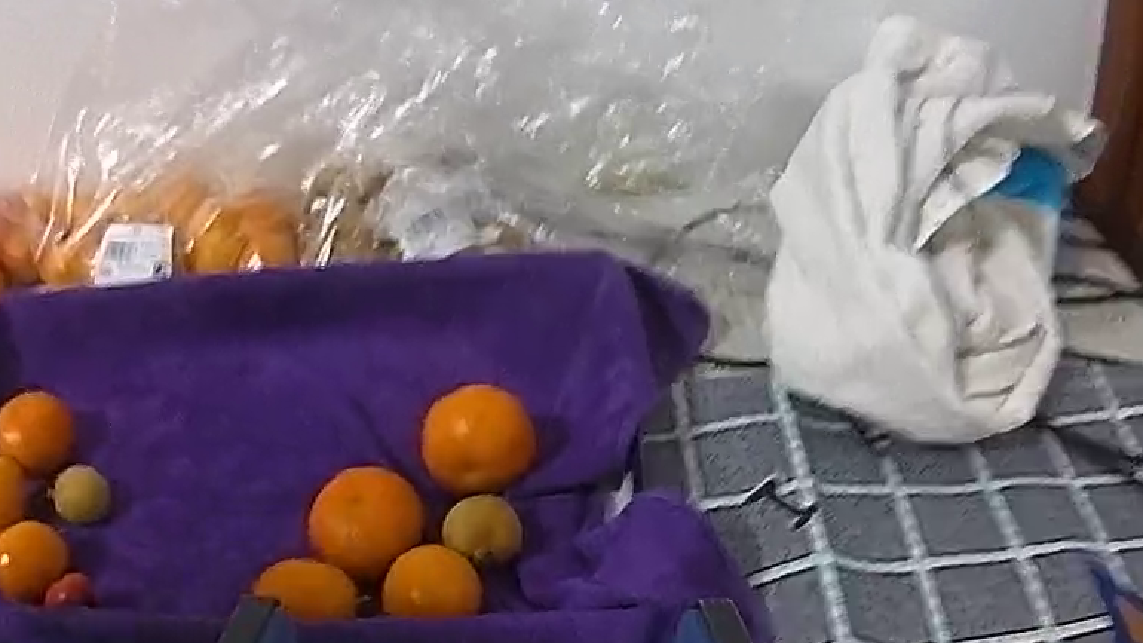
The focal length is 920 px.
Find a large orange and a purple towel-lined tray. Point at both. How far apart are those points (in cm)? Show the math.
Large orange: at (364, 519), depth ≈ 32.0 cm
Purple towel-lined tray: at (215, 398), depth ≈ 41.8 cm
Difference across the image ≈ 9.4 cm
Depth difference = 41.8 − 32.0 = 9.8 cm
Straight-line distance = √(difference across the image² + depth difference²) = √(9.4² + 9.8²) = 13.6 cm
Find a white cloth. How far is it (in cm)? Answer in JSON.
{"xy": [909, 305], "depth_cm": 32.8}
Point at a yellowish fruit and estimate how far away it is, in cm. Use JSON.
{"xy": [480, 526], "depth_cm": 31.8}
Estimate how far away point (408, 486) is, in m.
0.333
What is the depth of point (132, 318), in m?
0.442
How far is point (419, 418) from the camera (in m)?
0.392
